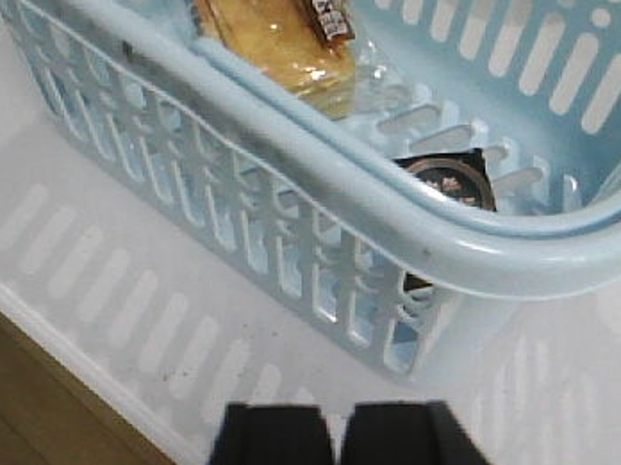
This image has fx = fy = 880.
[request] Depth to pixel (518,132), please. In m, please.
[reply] 0.473 m
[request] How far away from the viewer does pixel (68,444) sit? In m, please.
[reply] 1.195 m
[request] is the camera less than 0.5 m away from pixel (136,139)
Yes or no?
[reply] Yes
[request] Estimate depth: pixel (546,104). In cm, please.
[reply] 45.7 cm
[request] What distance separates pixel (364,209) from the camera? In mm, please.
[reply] 239 mm
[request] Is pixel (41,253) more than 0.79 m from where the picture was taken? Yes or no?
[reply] No
